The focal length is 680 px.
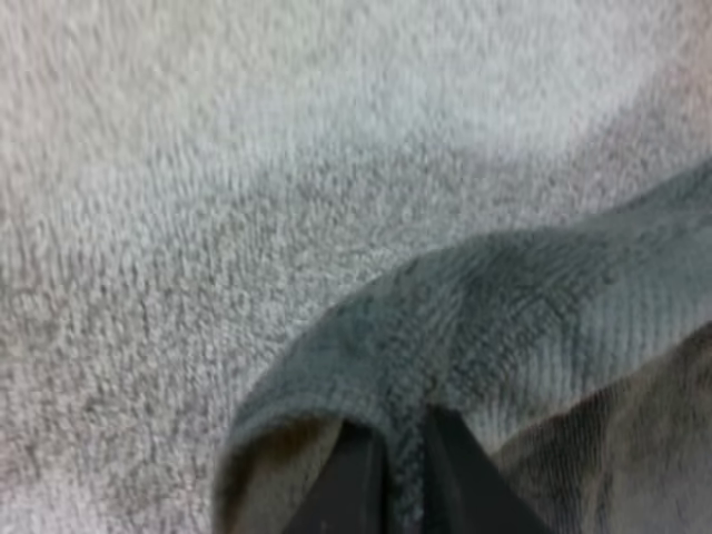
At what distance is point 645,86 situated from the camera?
23.3 centimetres

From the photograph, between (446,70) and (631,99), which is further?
(631,99)

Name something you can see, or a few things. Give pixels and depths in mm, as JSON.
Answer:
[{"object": "mat", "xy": [224, 167], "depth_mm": 150}]

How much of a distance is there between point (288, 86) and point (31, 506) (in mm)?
103

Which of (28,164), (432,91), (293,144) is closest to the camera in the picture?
(28,164)

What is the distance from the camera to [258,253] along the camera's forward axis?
0.16 metres

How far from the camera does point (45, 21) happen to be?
128 millimetres

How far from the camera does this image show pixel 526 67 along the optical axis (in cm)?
20.0

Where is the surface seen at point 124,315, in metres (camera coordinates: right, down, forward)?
(-0.050, 0.007, 0.140)

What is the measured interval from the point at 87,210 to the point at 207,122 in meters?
0.03

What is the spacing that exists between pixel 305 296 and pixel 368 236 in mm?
23

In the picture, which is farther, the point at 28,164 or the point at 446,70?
the point at 446,70

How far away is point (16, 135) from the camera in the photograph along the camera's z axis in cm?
12.7

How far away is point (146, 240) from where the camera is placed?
0.14 metres

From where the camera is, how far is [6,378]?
5.05 inches

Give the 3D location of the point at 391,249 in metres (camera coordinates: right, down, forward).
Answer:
(0.005, -0.008, 0.177)

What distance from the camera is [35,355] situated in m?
0.13

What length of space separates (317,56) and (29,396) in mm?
96
